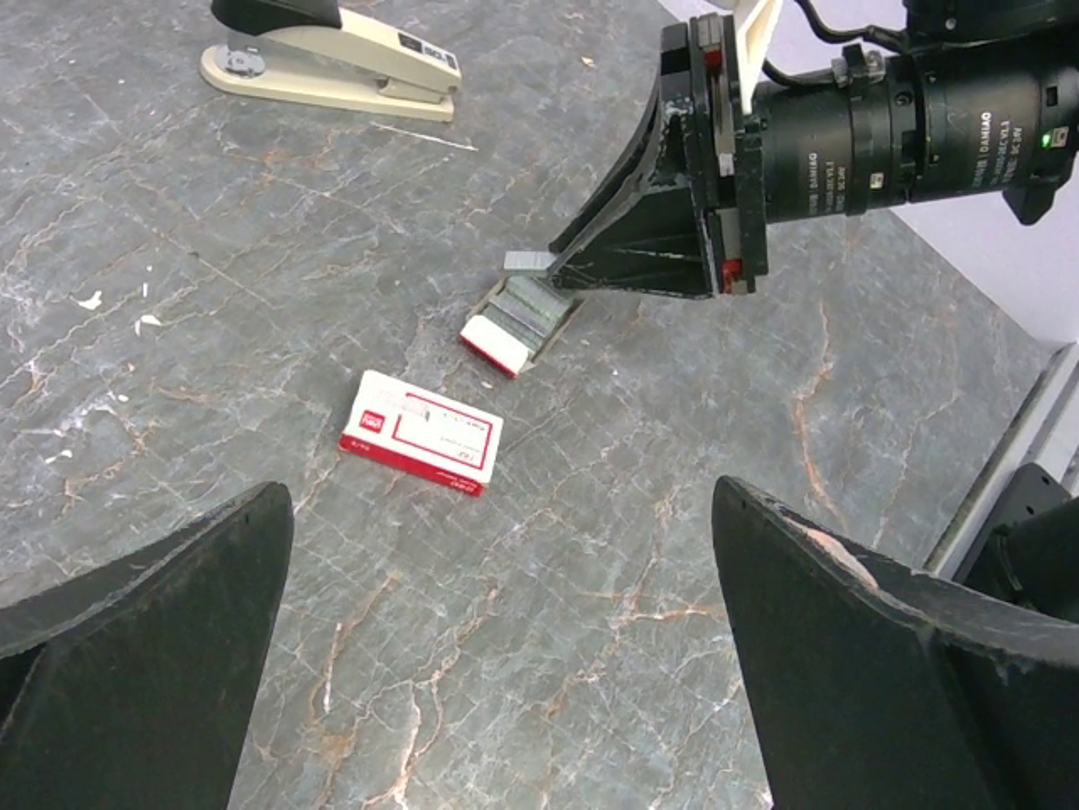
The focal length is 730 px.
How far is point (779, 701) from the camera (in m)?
0.11
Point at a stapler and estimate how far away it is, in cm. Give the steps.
Location: (400, 80)
Opposite edges: (227, 39), (459, 71)
Size in the image = √((459 - 227)² + (71 - 39)²) = 234 px
Real size ≈ 13.9 cm
Depth = focal length × real size / size in the image = 730 × 13.9 / 234 = 43.4 cm
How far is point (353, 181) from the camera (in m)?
0.42
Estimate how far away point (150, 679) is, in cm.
9.0
